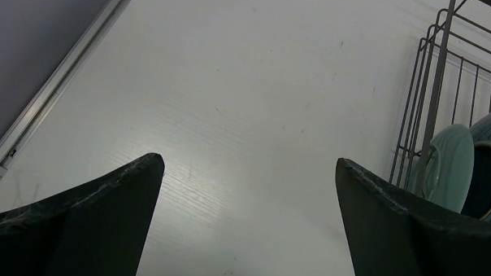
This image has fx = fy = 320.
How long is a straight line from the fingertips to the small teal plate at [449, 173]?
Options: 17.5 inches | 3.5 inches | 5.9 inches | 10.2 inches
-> 10.2 inches
